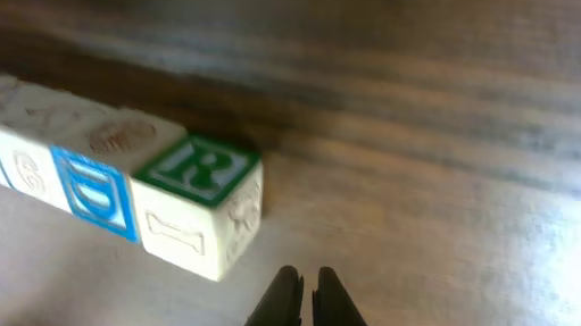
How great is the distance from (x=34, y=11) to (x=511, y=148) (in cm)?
16.0

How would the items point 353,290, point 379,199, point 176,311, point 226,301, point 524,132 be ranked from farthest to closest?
point 176,311 → point 226,301 → point 353,290 → point 379,199 → point 524,132

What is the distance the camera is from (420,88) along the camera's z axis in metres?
0.089

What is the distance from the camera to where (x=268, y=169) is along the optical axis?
12.4 centimetres

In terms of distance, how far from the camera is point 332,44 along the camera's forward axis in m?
0.093

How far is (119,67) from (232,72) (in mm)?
46

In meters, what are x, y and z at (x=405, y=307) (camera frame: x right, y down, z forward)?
(0.041, 0.051, 0.131)

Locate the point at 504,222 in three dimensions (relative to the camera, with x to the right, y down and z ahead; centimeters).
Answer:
(5.8, 1.6, 9.9)

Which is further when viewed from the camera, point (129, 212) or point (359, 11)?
point (129, 212)

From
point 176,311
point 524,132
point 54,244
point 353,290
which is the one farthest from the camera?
point 54,244

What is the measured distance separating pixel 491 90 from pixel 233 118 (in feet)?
0.244

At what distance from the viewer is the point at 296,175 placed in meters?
0.121

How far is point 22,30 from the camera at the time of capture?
0.458 feet

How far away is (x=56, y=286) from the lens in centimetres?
26.2

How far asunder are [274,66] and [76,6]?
7.3 cm

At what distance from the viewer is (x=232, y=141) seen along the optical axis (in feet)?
0.407

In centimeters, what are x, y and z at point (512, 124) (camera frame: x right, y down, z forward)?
(5.3, -0.9, 8.5)

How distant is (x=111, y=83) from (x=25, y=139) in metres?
0.032

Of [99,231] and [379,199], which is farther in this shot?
[99,231]

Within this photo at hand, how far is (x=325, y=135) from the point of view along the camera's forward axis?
108 millimetres

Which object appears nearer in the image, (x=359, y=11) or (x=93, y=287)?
(x=359, y=11)

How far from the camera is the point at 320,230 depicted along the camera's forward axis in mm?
129

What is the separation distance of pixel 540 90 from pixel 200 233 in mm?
92
